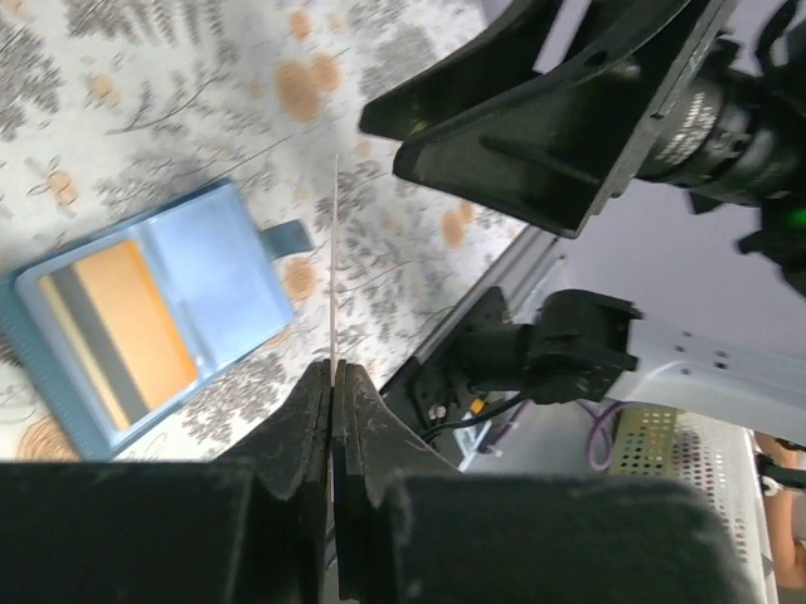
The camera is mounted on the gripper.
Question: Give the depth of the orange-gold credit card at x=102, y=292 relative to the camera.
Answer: Close to 0.270 m.

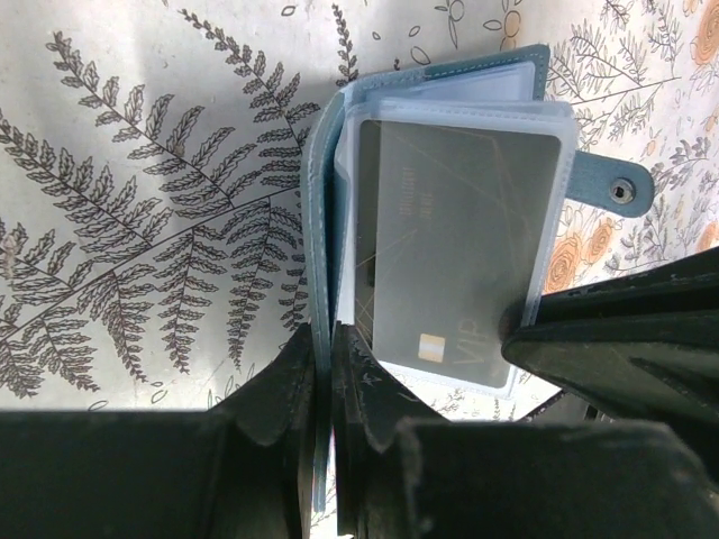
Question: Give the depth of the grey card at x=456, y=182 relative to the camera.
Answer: Close to 0.125 m.

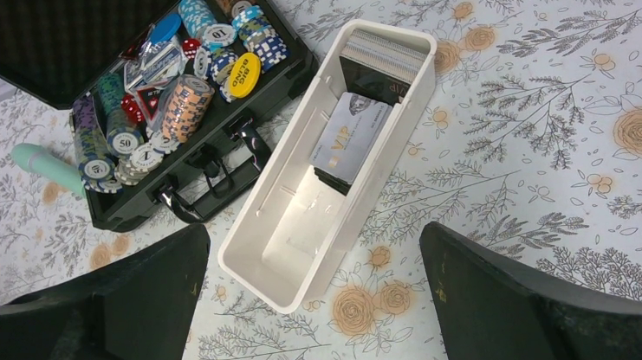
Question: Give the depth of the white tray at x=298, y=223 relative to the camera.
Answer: Close to 0.392 m.

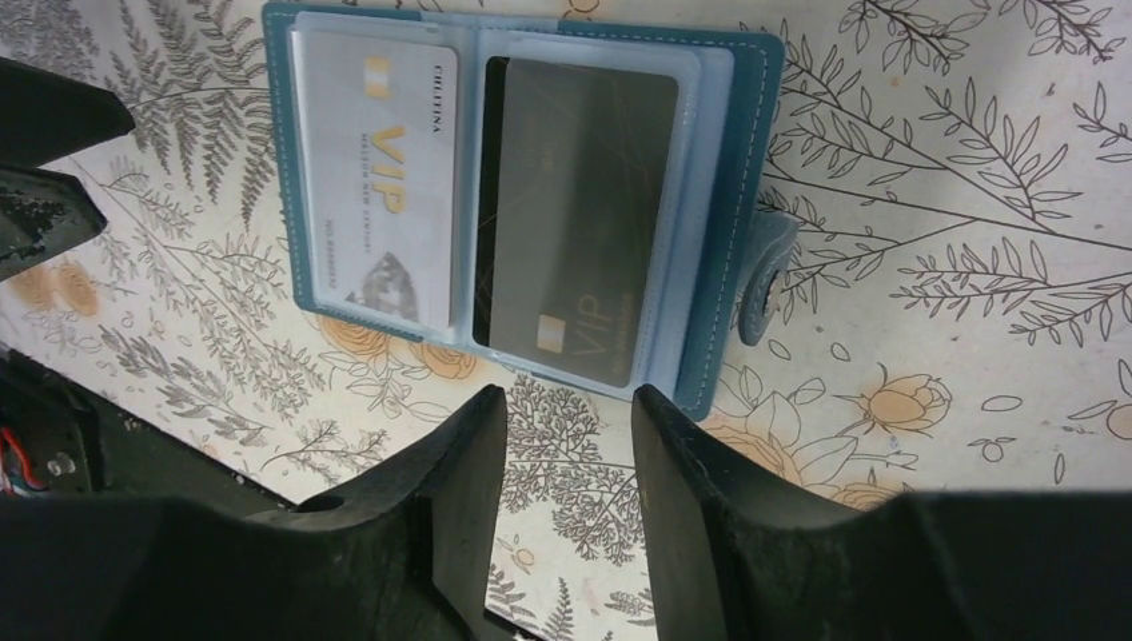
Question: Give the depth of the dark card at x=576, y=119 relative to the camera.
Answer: Close to 0.149 m.

